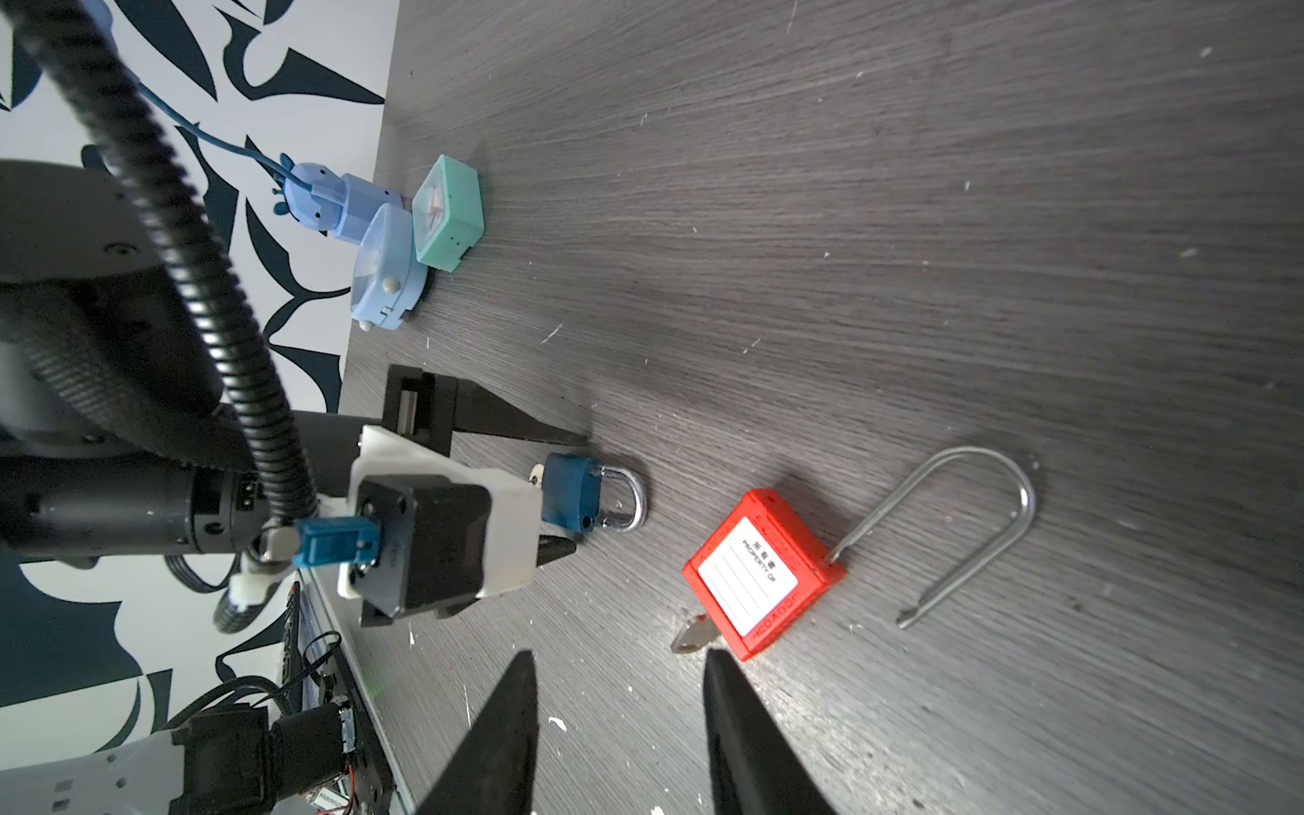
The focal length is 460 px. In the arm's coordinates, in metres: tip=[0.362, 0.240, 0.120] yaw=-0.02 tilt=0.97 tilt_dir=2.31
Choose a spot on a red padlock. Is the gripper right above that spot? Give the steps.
Red padlock: pixel (763, 571)
Where the gripper would land: (797, 605)
Gap right in the image ≈ -0.011 m
Gap up in the image ≈ 0.010 m
Image right, in the arm's axes = (cos(yaw), sin(yaw)) = (cos(-0.02), sin(-0.02)) = (1.000, -0.020)
Image up, in the arm's axes = (-sin(yaw), cos(yaw)) = (0.020, 1.000)
Move = gap right · image right + gap up · image up = -0.011 · (1.000, -0.020) + 0.010 · (0.020, 1.000) = (-0.011, 0.010) m
Goal = tip + move = (0.362, 0.240) + (-0.011, 0.010) = (0.351, 0.250) m
Distance to move = √((-0.011)² + 0.010²) = 0.015 m
Lined up (within 0.02 m)? 0.015 < 0.02, so yes
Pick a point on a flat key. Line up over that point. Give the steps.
Flat key: pixel (695, 632)
Where the gripper would land: (797, 605)
Gap right in the image ≈ -0.054 m
Gap up in the image ≈ -0.020 m
Image right, in the arm's axes = (cos(yaw), sin(yaw)) = (cos(-0.02), sin(-0.02)) = (1.000, -0.020)
Image up, in the arm's axes = (-sin(yaw), cos(yaw)) = (0.020, 1.000)
Move = gap right · image right + gap up · image up = -0.054 · (1.000, -0.020) + (-0.020) · (0.020, 1.000) = (-0.054, -0.019) m
Goal = tip + move = (0.362, 0.240) + (-0.054, -0.019) = (0.308, 0.221) m
Distance to move = √((-0.054)² + (-0.019)²) = 0.057 m
Lined up before the move (within 0.02 m)? 0.057 ≥ 0.02, so no
